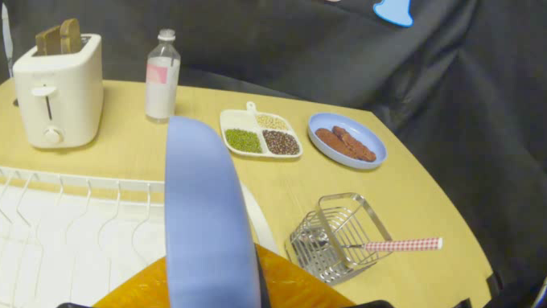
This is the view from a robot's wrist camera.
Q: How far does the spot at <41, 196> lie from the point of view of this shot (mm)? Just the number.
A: 249
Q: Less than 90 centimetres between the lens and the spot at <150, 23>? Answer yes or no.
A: yes
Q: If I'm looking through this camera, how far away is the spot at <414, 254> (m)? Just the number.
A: 0.403
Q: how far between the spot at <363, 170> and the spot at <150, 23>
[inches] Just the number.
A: 29.5
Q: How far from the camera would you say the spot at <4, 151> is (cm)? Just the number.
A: 27.5
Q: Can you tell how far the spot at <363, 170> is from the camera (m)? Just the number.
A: 0.576
